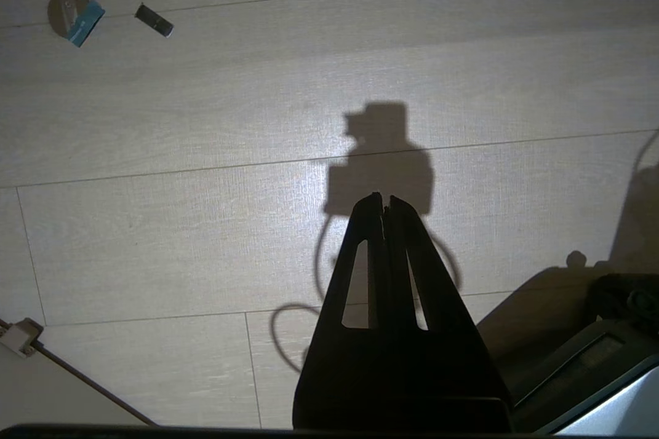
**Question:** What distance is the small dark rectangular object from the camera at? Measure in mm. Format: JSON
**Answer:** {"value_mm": 500}

